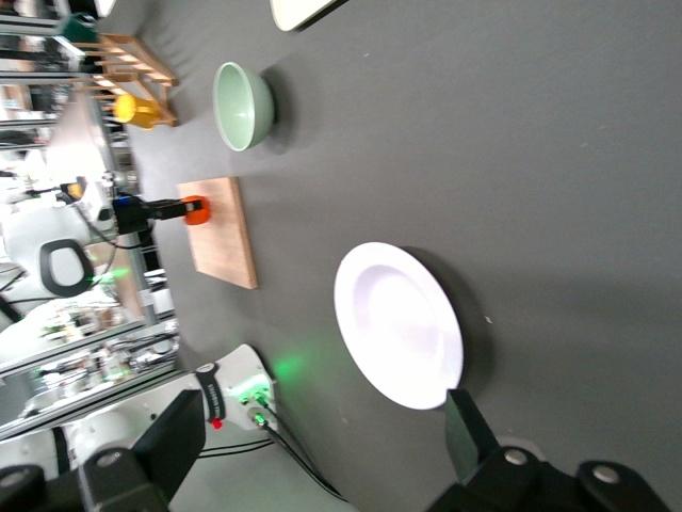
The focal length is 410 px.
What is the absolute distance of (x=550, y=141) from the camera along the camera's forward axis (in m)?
0.350

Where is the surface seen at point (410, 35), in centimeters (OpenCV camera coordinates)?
(7.0, -23.3, 43.0)

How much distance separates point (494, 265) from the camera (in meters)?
0.423

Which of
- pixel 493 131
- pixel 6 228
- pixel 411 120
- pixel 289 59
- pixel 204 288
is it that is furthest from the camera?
pixel 204 288

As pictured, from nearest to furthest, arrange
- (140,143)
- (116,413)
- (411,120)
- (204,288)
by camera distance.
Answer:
(411,120)
(116,413)
(204,288)
(140,143)

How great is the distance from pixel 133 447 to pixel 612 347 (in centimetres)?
37.5

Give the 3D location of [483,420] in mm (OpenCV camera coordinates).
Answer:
(43, 50, 126)

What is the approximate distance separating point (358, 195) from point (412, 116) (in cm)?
13.8

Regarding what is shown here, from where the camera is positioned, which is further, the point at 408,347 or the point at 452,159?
the point at 408,347

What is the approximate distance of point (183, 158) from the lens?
103.4 cm

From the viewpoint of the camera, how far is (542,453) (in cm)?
43.1

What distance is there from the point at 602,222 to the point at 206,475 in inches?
35.78

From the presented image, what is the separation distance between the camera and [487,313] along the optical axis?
0.444 m

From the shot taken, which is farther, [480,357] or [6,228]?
[6,228]

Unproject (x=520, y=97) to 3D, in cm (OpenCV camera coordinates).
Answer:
(15.4, -14.0, 35.9)

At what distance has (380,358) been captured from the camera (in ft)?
1.890

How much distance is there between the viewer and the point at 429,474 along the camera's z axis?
590mm

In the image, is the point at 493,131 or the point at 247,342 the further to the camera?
the point at 247,342

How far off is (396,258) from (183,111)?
28.79 inches

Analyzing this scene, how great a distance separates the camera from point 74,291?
71.6 cm

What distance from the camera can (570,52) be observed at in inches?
12.64

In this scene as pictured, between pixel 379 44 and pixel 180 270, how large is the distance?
1045mm

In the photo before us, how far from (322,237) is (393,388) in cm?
25.0
